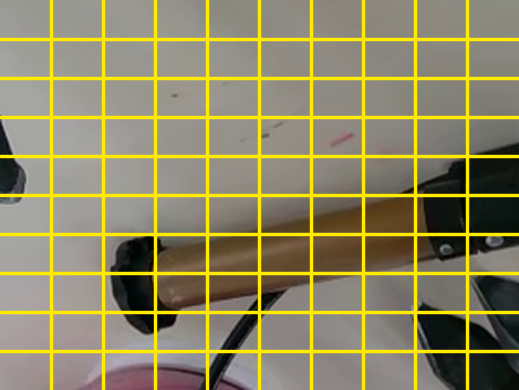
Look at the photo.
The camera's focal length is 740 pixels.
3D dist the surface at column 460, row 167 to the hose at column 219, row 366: 147 mm.
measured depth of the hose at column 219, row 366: 342 mm.
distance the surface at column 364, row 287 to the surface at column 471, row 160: 88 mm.
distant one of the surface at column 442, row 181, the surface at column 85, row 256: The surface at column 85, row 256.
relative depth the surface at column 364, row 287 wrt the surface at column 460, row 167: 62 mm.
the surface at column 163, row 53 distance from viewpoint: 263 mm.
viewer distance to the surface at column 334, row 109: 270 mm.
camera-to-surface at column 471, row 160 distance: 278 mm.
